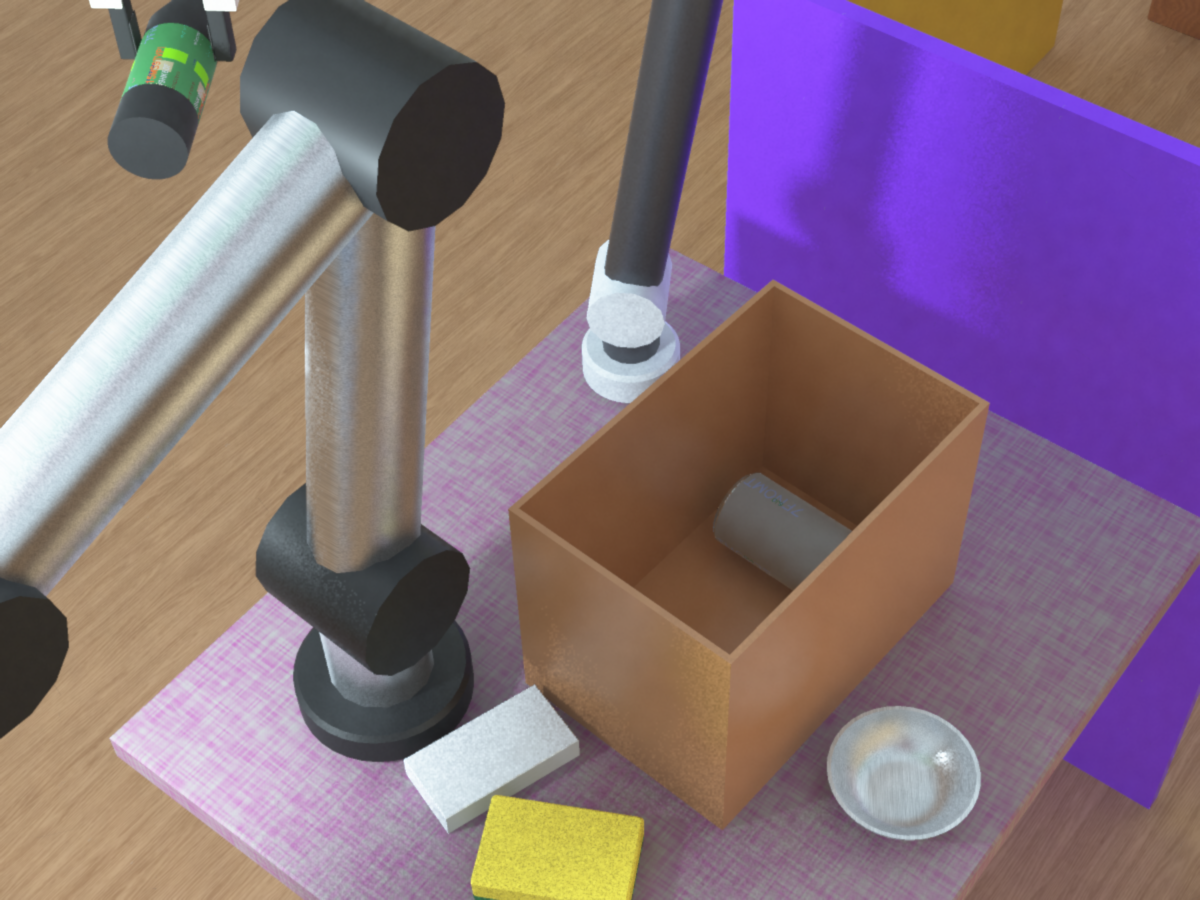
The camera sees the sponge located at <556, 853> at a depth of 4 feet.
A string stretched from the box located at <491, 757> to the can located at <776, 529> would measure 1 foot.
The distance between the lens and the can located at <776, 529> is 5 feet.
The distance from the camera to the box located at <491, 757> is 5 feet.
For pixel <870, 627> versus pixel <609, 222>, closer to the camera is pixel <870, 627>.
Measured point to point, pixel <609, 222> and the sponge located at <556, 853> are 5 feet apart.
The image puts the bowl located at <903, 773> at a depth of 5 feet.
